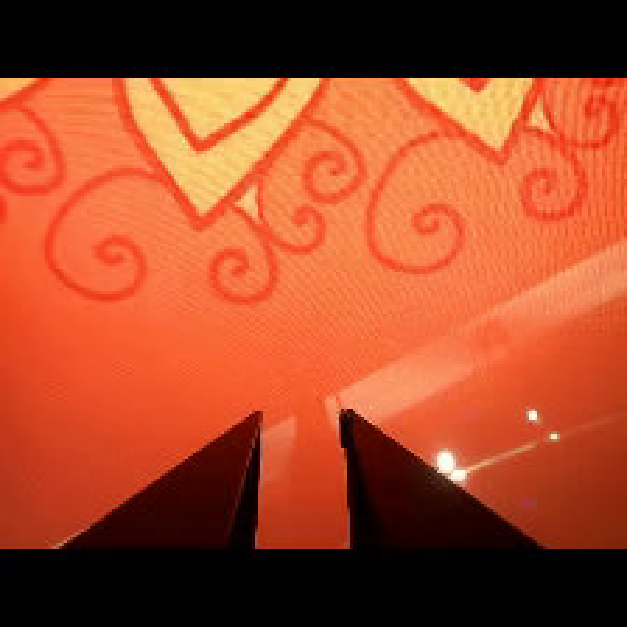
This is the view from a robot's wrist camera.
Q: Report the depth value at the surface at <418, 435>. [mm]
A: 260 millimetres
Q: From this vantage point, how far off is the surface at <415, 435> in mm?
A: 260 millimetres
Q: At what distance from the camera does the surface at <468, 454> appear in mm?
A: 264 millimetres
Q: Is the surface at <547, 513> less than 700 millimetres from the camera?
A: Yes
